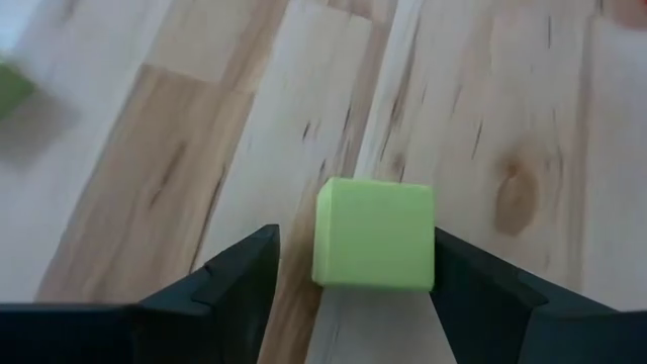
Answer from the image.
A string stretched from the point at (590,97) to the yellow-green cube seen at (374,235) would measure 123 millimetres.
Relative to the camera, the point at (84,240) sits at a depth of 103 millimetres.
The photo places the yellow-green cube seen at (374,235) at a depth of 88 millimetres.
